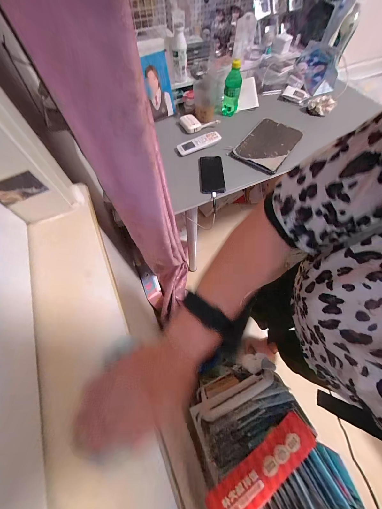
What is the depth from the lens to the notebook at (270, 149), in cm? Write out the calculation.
Edge pixels: (282, 123), (250, 166)
True span across the line of sight ≈ 19.3 cm
Span in pixels = √((282 − 250)² + (166 − 123)²) = 54 px
Focal length ≈ 190 px
Distance = focal length × true span ÷ span in pixels = 190 × 19.3 ÷ 54 = 67.9 cm
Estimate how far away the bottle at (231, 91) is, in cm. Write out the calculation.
Edge pixels: (237, 59), (228, 116)
True span across the line of sight ≈ 22.0 cm
Span in pixels = √((237 − 228)² + (116 − 59)²) = 58 px
Distance = focal length × true span ÷ span in pixels = 190 × 22.0 ÷ 58 = 72.1 cm
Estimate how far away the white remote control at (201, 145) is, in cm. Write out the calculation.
Edge pixels: (177, 152), (220, 135)
True span across the line of sight ≈ 16.3 cm
Span in pixels = √((220 − 177)² + (152 − 135)²) = 46 px
Distance = focal length × true span ÷ span in pixels = 190 × 16.3 ÷ 46 = 67.3 cm
